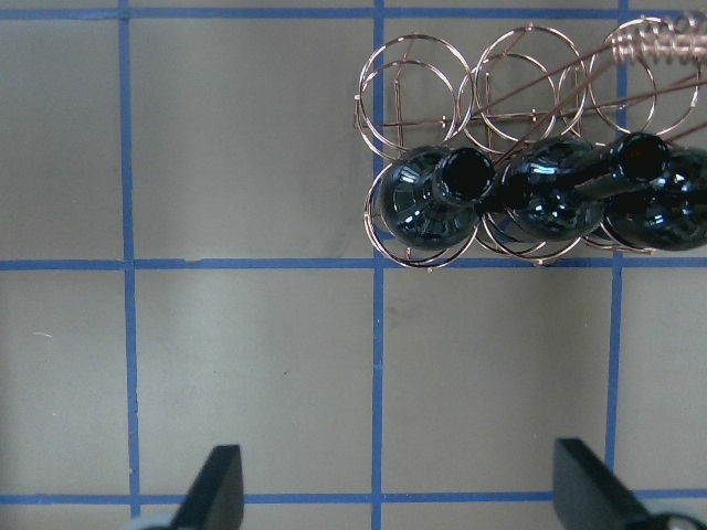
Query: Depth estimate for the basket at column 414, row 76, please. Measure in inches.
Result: Around 19.4in.
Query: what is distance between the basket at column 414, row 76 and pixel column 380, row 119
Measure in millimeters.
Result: My estimate is 53mm.
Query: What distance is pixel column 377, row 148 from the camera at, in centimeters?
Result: Close to 49.5cm.
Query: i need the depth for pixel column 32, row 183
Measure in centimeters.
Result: It's about 49.3cm away.
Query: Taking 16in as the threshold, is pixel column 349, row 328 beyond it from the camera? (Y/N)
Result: Y
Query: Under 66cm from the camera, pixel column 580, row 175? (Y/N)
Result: Y
